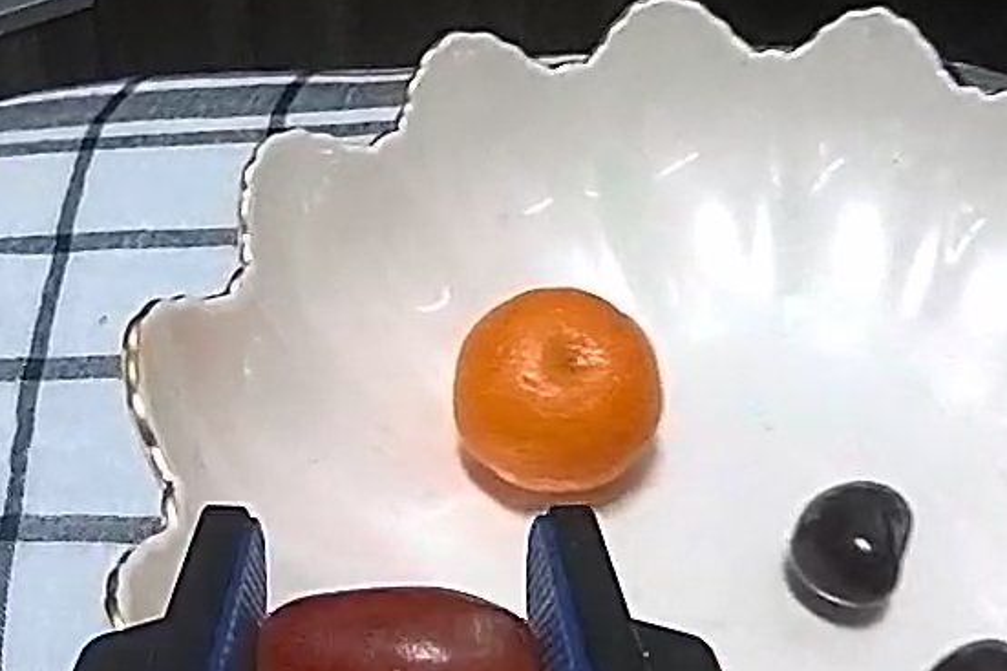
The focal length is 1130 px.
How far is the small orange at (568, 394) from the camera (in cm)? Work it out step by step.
Physical span ≈ 4.7 cm
Opposite edges: (449, 407), (662, 385)
Apparent span = √((662 - 449)² + (407 - 385)²) = 214 px
Distance = focal length × physical span / apparent span = 1130 × 4.7 / 214 = 24.8 cm
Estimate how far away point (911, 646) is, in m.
0.216
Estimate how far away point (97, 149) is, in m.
0.373
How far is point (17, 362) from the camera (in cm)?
29.6
